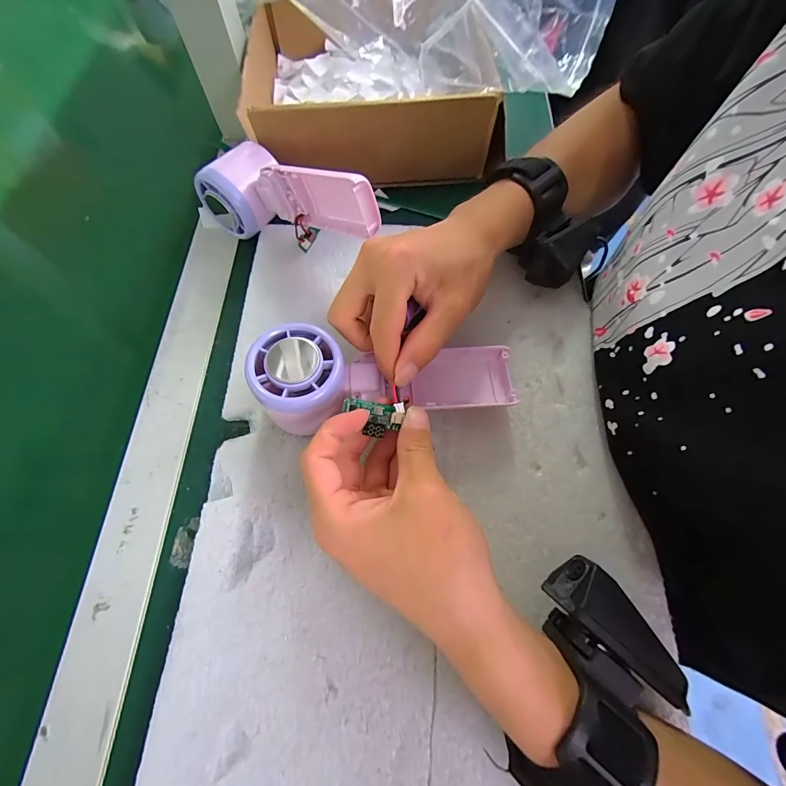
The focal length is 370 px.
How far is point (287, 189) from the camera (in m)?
0.255
